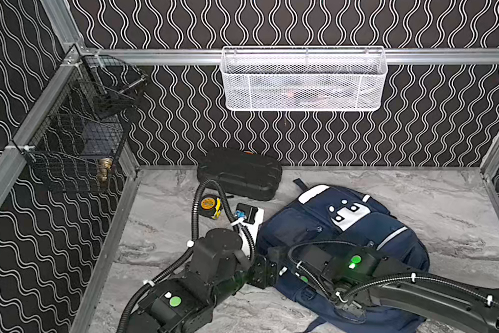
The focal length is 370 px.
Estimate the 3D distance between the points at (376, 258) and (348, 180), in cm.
64.2
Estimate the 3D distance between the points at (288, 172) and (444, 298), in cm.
79.0
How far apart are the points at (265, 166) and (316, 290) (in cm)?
57.6
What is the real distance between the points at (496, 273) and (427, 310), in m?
0.602
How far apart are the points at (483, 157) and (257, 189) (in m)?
0.756
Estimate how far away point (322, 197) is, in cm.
104.3
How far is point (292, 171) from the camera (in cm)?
122.5
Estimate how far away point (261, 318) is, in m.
0.915
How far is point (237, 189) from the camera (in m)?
1.119
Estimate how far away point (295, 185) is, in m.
1.188
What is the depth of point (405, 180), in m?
1.202
